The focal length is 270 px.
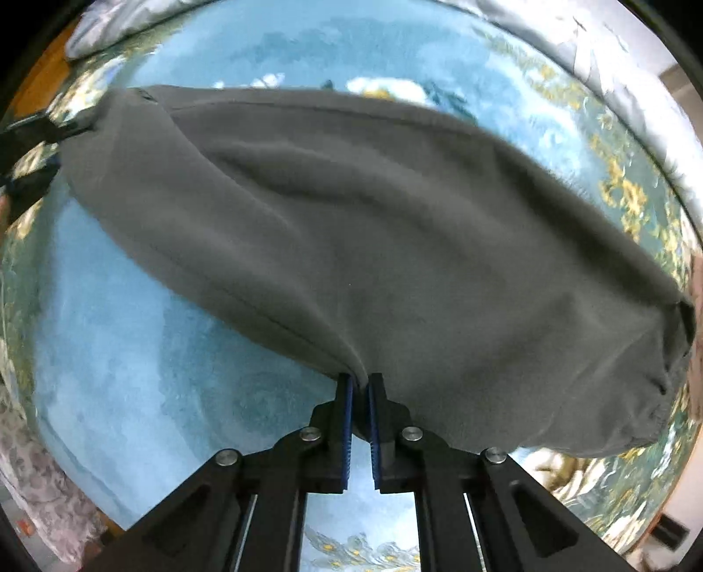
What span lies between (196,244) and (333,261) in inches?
3.27

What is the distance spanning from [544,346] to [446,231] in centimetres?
10.2

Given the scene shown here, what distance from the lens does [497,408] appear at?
147mm

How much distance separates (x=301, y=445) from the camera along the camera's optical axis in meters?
0.075

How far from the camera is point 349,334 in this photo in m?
0.144

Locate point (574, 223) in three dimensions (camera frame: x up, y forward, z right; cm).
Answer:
(6.5, 14.9, 16.5)

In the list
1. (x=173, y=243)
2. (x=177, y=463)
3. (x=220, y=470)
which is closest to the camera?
(x=220, y=470)

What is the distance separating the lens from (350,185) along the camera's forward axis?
14.9cm

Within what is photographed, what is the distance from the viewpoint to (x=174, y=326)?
0.556 ft

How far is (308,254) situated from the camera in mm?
148

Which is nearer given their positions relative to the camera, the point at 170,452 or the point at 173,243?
the point at 173,243

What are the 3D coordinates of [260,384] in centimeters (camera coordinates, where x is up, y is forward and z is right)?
(-4.9, 16.6, -6.3)

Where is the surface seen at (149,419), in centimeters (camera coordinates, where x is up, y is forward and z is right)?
(-9.5, 16.9, -18.0)

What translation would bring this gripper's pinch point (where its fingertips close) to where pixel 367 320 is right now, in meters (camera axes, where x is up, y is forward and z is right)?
(0.031, 0.018, 0.004)

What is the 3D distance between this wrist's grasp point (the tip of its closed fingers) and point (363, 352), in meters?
0.020

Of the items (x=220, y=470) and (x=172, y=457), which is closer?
(x=220, y=470)

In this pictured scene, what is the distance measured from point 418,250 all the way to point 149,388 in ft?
0.758

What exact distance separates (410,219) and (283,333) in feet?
0.316

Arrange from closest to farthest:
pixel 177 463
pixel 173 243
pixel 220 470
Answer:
pixel 220 470 < pixel 173 243 < pixel 177 463

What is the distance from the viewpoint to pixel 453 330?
149 millimetres

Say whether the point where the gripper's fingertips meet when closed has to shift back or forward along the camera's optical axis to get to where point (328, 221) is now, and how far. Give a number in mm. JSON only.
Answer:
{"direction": "forward", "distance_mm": 24}

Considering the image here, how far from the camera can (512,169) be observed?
15.7 centimetres

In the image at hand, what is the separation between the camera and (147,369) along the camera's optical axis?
0.170m

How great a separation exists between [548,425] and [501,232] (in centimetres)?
14.8

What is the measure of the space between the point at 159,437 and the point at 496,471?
0.244m

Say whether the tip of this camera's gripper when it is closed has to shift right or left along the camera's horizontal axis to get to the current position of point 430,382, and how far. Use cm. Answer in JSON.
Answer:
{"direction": "right", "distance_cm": 4.0}
